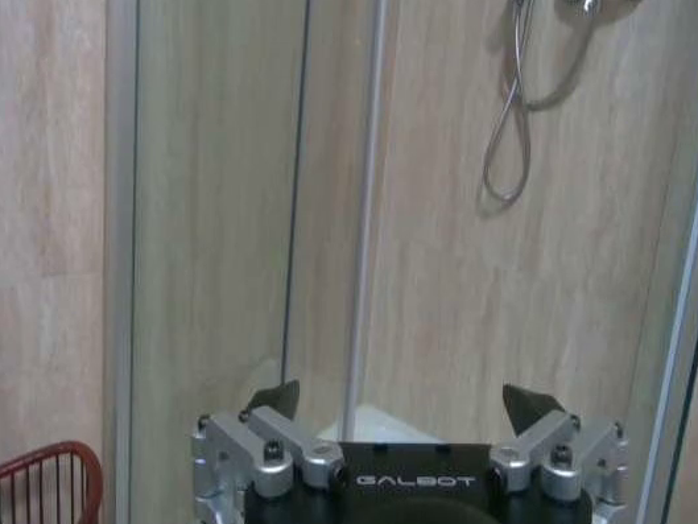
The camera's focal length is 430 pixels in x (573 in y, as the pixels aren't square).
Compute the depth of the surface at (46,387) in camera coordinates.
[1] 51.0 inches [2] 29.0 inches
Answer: 2
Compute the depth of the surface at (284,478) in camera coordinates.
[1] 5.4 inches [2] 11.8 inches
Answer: 1
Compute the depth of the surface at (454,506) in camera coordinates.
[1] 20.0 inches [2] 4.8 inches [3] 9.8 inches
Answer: 2
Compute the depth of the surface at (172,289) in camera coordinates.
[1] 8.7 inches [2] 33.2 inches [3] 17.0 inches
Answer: 2
